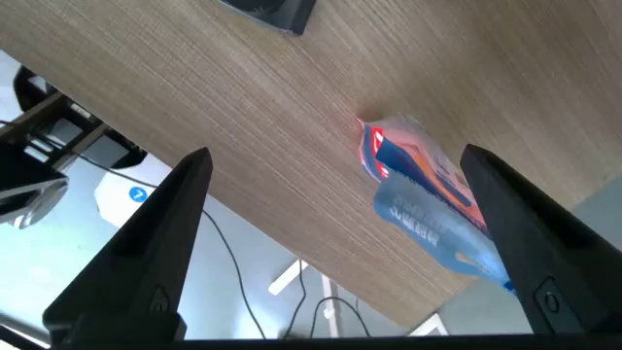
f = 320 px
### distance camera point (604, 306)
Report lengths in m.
0.064 metres

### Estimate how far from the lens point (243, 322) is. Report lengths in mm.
1505 millimetres

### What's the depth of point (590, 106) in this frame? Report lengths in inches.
12.6 inches

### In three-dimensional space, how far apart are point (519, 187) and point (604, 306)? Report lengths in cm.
4.0 centimetres

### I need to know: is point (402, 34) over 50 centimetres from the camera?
no

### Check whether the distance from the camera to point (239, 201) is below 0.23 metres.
no

